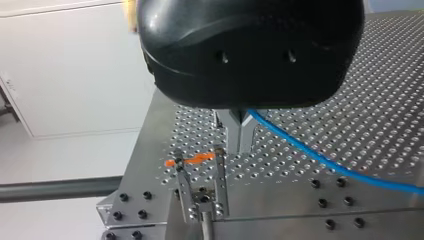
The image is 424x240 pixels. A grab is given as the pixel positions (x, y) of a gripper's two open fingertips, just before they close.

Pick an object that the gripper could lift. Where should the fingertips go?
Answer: [[166, 231], [208, 188]]

